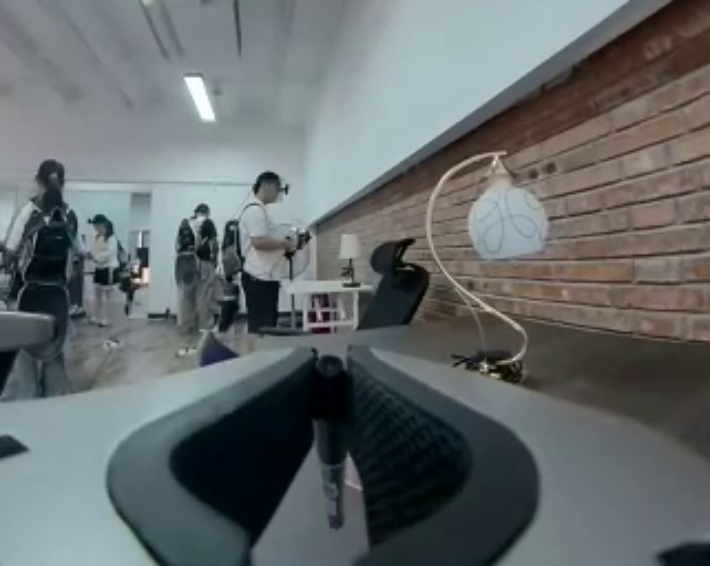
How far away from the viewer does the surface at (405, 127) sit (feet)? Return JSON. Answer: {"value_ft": 4.8}
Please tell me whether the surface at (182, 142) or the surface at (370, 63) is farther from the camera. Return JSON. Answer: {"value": "surface at (182, 142)"}
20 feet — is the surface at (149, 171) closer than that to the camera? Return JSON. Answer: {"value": true}
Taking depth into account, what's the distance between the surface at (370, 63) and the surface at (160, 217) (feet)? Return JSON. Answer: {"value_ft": 14.3}
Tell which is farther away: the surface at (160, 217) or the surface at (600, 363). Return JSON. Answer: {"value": "surface at (160, 217)"}
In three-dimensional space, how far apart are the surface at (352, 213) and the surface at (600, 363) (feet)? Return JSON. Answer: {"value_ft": 8.4}
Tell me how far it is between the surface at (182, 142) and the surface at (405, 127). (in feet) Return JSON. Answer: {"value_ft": 15.2}
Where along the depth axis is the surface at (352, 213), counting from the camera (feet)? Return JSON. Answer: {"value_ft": 9.8}
